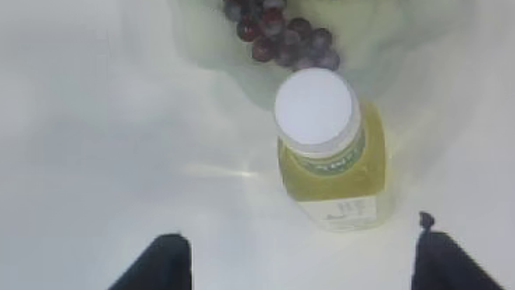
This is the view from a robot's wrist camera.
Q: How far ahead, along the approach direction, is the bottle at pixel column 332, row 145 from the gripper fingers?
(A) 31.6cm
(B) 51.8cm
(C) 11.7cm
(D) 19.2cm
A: (D)
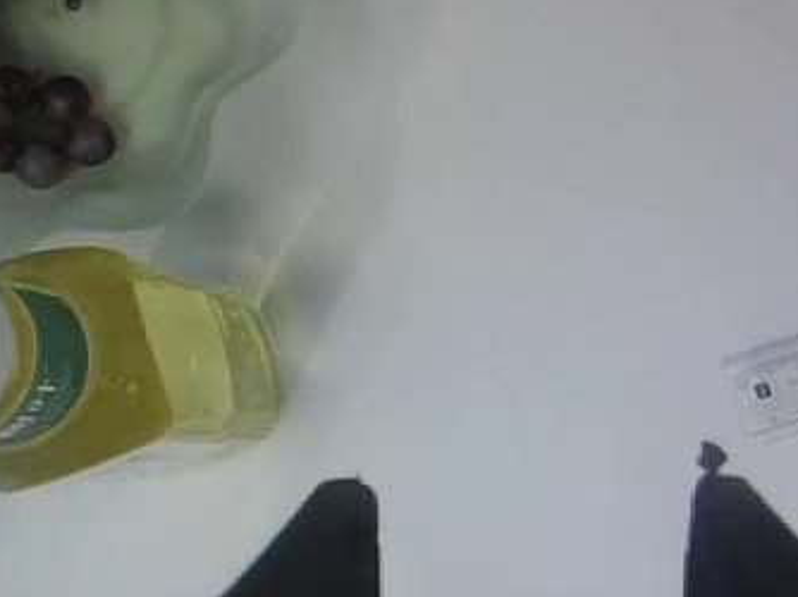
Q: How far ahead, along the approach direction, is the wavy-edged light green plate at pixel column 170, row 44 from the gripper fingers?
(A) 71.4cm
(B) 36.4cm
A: (B)
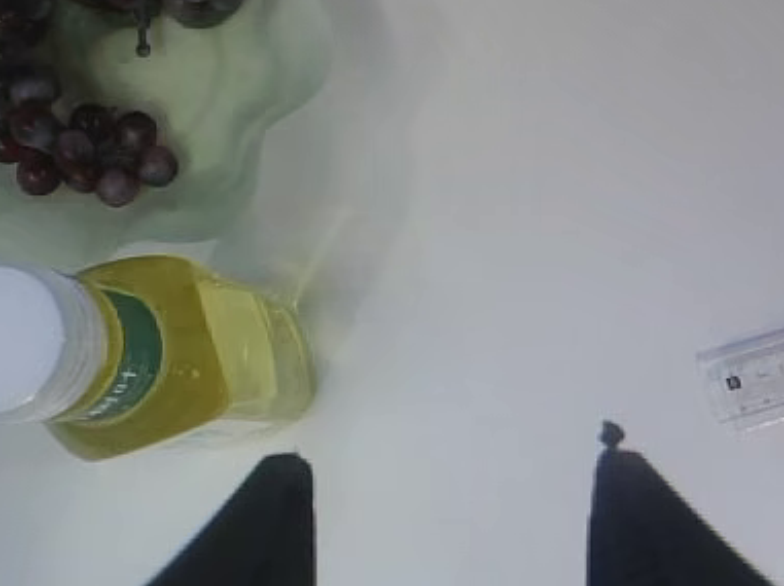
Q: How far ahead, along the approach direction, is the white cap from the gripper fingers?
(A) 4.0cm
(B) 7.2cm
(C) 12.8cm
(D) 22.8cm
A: (C)
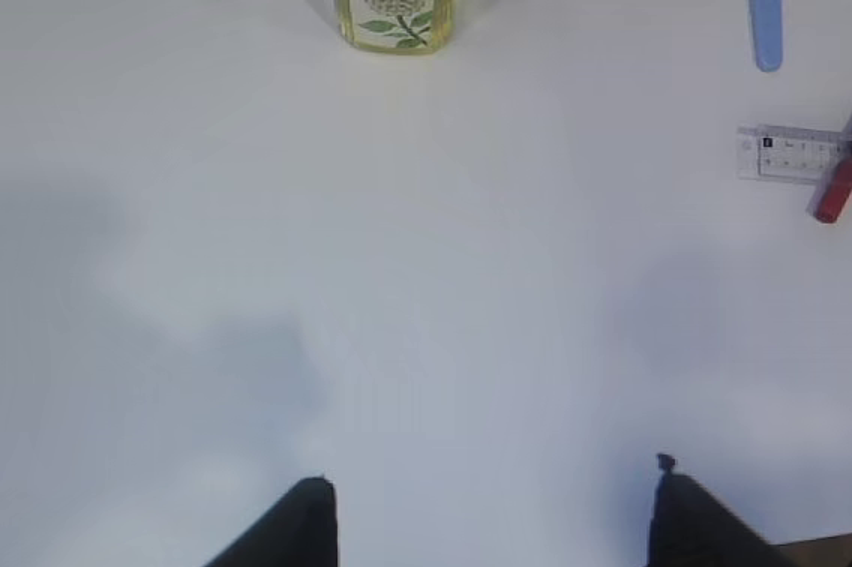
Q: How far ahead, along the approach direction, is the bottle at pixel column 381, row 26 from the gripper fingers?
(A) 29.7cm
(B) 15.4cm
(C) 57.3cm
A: (A)
